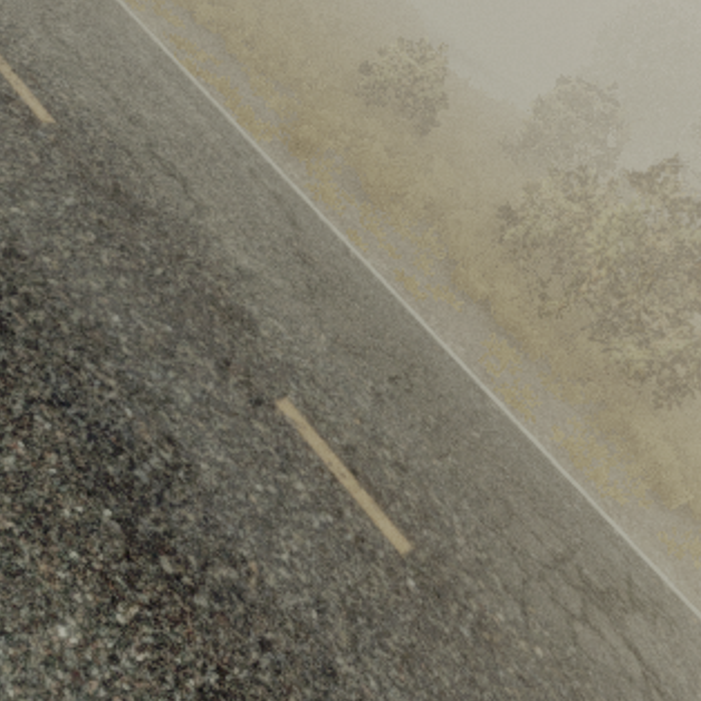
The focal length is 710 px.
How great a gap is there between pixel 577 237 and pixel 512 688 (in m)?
9.38

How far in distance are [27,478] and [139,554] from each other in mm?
853

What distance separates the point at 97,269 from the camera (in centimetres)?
655

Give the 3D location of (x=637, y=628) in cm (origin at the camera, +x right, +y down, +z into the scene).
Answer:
(298, 287, 711)

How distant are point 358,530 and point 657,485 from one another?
20.8 ft

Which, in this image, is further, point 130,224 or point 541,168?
point 541,168

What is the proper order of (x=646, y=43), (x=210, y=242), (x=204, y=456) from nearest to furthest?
(x=204, y=456)
(x=210, y=242)
(x=646, y=43)

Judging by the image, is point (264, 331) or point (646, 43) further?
point (646, 43)

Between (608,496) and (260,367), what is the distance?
17.7 ft

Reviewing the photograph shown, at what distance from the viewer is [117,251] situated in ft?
22.7

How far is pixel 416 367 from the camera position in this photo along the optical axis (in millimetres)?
8593

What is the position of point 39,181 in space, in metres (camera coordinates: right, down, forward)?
(-2.92, -1.59, 7.04)

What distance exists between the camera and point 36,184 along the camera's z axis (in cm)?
699

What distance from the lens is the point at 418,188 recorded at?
44.2 ft

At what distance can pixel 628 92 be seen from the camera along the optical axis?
31.4 metres

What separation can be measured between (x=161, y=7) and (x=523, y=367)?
375 inches

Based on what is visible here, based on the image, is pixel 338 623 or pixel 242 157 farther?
pixel 242 157

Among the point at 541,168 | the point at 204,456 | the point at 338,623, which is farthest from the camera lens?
the point at 541,168

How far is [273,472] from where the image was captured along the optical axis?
5854mm

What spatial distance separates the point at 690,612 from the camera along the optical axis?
8060 mm

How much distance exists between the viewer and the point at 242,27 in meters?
15.4

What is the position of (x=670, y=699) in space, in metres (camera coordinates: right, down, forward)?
(3.06, 3.33, 6.51)

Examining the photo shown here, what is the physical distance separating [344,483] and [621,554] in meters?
3.94
